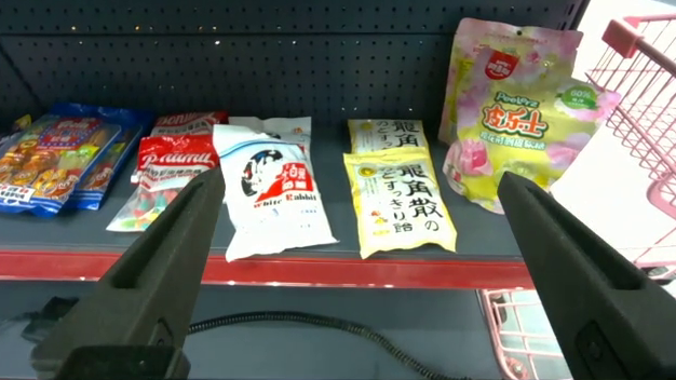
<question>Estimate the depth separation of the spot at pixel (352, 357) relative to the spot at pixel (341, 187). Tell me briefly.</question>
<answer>17.4 cm more distance.</answer>
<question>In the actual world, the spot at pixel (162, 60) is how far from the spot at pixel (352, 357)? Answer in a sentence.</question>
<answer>I'd say 62.2 cm.</answer>
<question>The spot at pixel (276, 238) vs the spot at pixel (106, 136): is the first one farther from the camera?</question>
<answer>No.</answer>
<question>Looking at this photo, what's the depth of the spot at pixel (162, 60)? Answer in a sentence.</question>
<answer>The camera is 55.5 cm from the spot at pixel (162, 60).</answer>
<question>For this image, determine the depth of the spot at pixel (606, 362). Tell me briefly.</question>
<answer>About 7.4 cm.</answer>
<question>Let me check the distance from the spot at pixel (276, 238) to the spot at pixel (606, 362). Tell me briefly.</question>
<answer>Around 36.9 cm.</answer>
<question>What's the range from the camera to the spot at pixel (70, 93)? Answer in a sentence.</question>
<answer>I'd estimate 59.6 cm.</answer>
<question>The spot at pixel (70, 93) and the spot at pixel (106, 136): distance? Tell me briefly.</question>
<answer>~12.5 cm</answer>
